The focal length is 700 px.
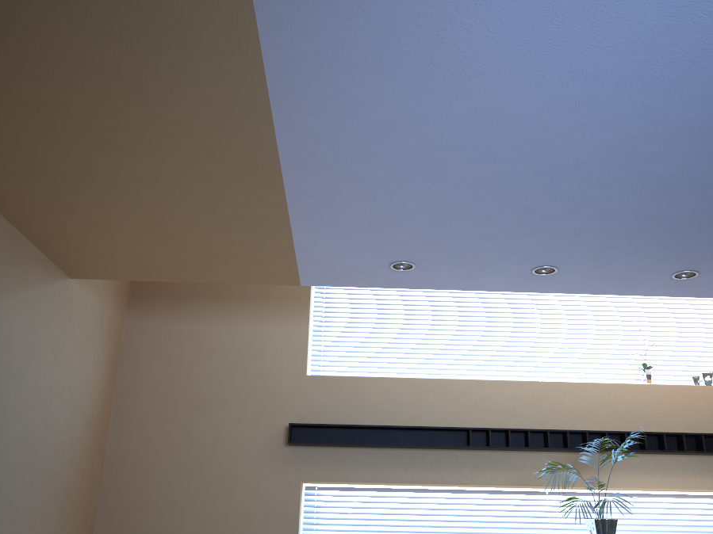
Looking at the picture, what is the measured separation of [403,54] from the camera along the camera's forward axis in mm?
3276

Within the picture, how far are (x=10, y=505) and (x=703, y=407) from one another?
6974 millimetres

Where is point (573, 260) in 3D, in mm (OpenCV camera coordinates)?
(1769, -55, 5688)

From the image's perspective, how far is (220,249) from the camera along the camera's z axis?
224 inches

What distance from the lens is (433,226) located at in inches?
202

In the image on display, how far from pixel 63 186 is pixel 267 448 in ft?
12.9

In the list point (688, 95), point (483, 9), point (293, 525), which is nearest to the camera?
point (483, 9)

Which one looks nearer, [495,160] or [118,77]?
[118,77]

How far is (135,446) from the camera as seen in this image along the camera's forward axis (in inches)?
298

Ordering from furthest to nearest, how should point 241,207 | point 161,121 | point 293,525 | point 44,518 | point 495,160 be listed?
1. point 293,525
2. point 44,518
3. point 241,207
4. point 495,160
5. point 161,121

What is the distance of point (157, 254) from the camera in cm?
582

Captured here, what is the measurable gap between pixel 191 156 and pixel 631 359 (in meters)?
6.20

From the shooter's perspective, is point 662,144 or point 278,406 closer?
point 662,144

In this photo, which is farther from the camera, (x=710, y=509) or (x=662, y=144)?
(x=710, y=509)

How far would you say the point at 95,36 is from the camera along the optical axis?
322cm

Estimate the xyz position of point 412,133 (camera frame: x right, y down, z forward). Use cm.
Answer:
(31, -75, 393)

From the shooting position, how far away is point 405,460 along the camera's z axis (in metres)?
7.56

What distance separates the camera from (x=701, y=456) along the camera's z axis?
7.64 m

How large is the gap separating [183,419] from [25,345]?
95.8 inches

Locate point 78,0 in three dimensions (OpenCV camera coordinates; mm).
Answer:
(-1174, -1129, 3007)

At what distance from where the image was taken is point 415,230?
205 inches

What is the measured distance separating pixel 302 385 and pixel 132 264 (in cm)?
258

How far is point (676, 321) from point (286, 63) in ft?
22.6
